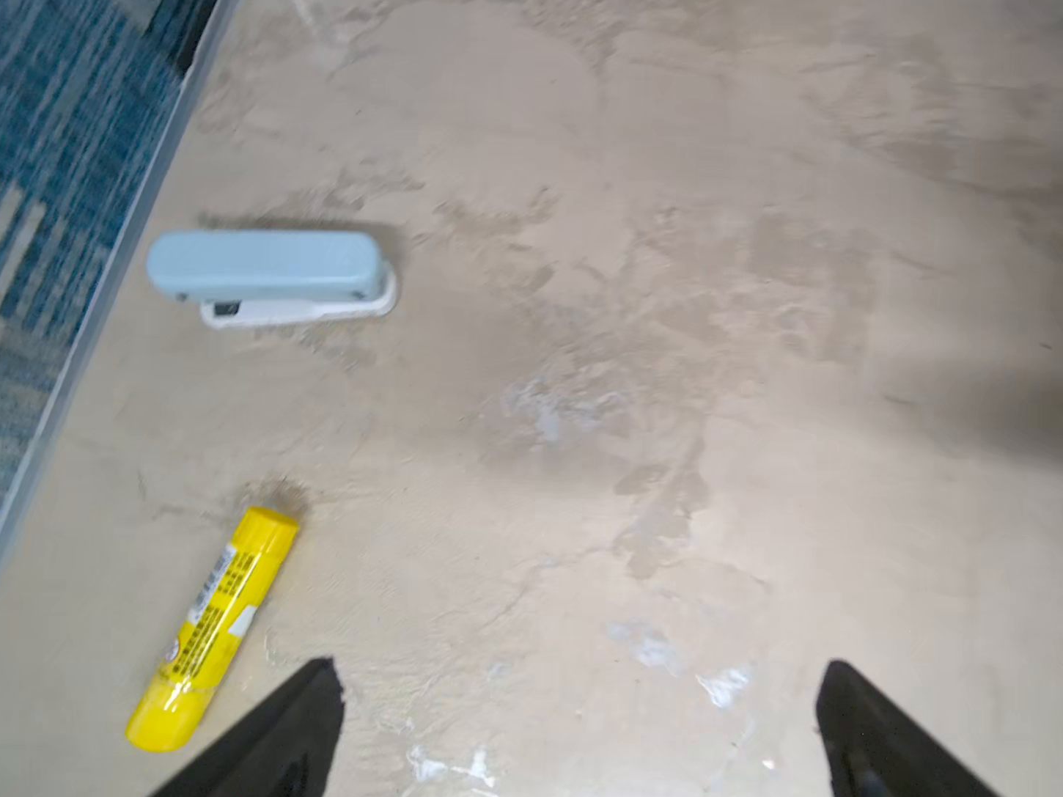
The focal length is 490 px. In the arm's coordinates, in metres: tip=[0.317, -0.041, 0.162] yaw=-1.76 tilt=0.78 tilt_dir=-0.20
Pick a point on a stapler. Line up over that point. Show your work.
Stapler: at (267, 276)
Where the gripper would land: (581, 622)
Error right in the picture ≈ -0.153 m
Error up in the picture ≈ 0.152 m
Picture right, in the arm's axes = (cos(yaw), sin(yaw)) = (cos(-1.76), sin(-1.76)) = (-0.188, -0.982)
Picture up, in the arm's axes = (-sin(yaw), cos(yaw)) = (0.982, -0.188)
Move = error right × picture right + error up × picture up = -0.153 × (-0.188, -0.982) + 0.152 × (0.982, -0.188) = (0.178, 0.122) m
Target = tip + move = (0.317, -0.041) + (0.178, 0.122) = (0.495, 0.081) m
Length of the move = √(0.178² + 0.122²) = 0.216 m
Already lined up (within 0.02 m)? 0.216 ≥ 0.02, so no
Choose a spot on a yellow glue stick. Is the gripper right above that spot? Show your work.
Yellow glue stick: at (214, 630)
Where the gripper would land: (581, 622)
Error right in the picture ≈ -0.165 m
Error up in the picture ≈ -0.001 m
Picture right, in the arm's axes = (cos(yaw), sin(yaw)) = (cos(-1.76), sin(-1.76)) = (-0.188, -0.982)
Picture up, in the arm's axes = (-sin(yaw), cos(yaw)) = (0.982, -0.188)
Move = error right × picture right + error up × picture up = -0.165 × (-0.188, -0.982) + (-0.001) × (0.982, -0.188) = (0.030, 0.162) m
Target = tip + move = (0.317, -0.041) + (0.030, 0.162) = (0.347, 0.121) m
Length of the move = √(0.030² + 0.162²) = 0.165 m
Lined up (within 0.02 m)? 0.165 ≥ 0.02, so no
